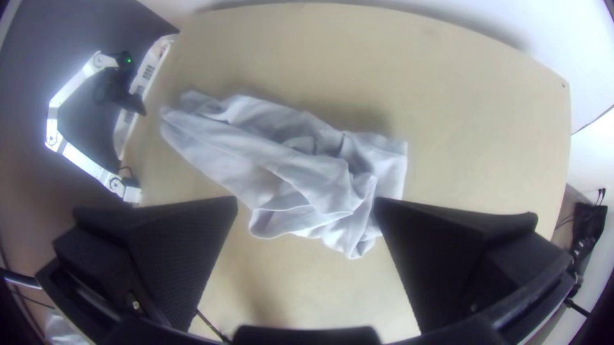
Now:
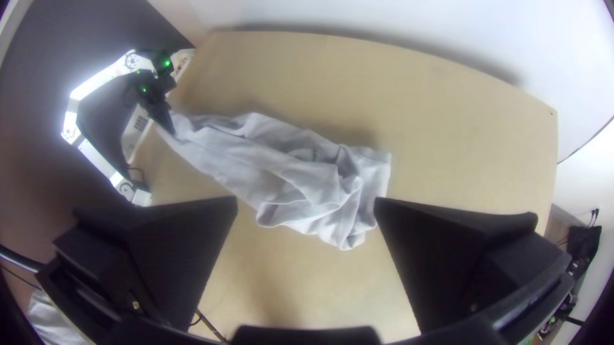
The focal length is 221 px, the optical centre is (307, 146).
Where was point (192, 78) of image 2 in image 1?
[174, 63]
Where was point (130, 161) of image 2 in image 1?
[121, 157]
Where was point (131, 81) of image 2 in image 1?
[104, 80]
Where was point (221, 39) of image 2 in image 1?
[198, 20]
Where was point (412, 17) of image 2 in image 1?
out of view
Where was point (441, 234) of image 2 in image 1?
on the gripper
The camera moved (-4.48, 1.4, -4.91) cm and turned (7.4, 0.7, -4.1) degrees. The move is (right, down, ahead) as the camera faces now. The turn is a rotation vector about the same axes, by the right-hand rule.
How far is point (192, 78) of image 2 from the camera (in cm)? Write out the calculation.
Match in image 1: (174, 63)
Lens distortion: too large to triangulate
Depth ≈ 73.2 cm
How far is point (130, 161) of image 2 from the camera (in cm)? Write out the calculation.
Match in image 1: (121, 157)
Lens distortion: too large to triangulate
Depth ≈ 71.7 cm
